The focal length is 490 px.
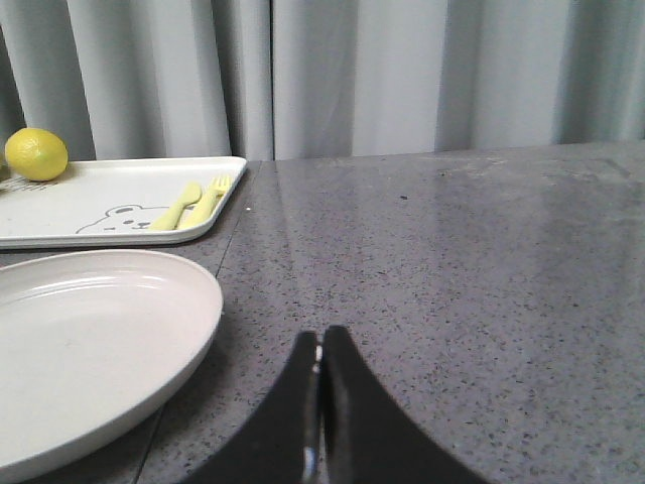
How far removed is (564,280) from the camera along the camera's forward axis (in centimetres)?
34.5

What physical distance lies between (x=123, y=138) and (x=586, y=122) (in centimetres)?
66.8

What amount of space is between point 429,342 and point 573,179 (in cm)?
36.6

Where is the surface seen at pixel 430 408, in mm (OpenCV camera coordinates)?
(53, 85, 237)

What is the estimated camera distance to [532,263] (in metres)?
0.372

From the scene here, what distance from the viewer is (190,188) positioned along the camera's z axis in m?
0.568

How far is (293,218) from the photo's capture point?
1.593ft

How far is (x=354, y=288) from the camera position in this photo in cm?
35.0

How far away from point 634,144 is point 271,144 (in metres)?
0.500

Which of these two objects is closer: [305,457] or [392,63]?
[305,457]

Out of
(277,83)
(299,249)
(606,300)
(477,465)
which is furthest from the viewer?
(277,83)

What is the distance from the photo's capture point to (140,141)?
0.731 metres

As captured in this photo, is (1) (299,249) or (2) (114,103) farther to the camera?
(2) (114,103)

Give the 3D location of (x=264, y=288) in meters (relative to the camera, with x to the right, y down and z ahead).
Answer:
(-0.040, 0.042, 0.356)

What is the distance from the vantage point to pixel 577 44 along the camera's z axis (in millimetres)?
677

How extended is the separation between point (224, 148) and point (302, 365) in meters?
0.648

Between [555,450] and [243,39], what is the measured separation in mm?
586

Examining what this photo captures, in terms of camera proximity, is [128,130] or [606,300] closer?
[606,300]

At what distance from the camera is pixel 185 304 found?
318 millimetres

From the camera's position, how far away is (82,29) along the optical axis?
64.4 centimetres

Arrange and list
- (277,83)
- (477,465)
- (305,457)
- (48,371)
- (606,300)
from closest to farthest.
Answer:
(305,457), (477,465), (48,371), (606,300), (277,83)

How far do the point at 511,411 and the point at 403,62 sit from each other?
0.538 metres

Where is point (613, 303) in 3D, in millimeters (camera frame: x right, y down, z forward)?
(185, 46, 316)
